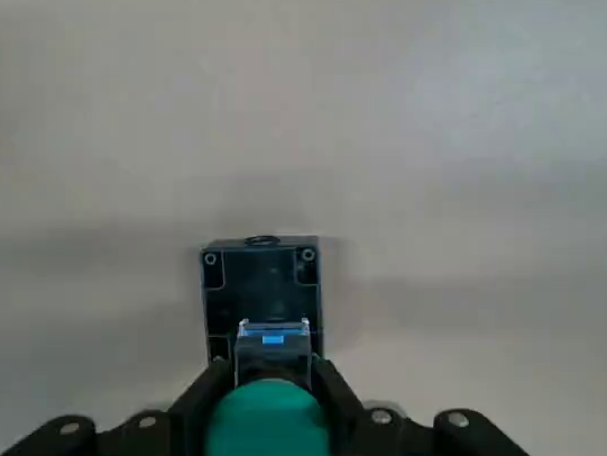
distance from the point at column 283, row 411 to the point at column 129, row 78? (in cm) approximately 23.4 centimetres
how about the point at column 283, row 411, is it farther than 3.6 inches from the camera yes
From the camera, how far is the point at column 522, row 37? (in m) approximately 0.262 metres
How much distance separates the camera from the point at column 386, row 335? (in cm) approximately 29.1 centimetres
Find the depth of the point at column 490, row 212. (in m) approximately 0.278 metres
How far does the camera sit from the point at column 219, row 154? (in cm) approximately 27.7 centimetres
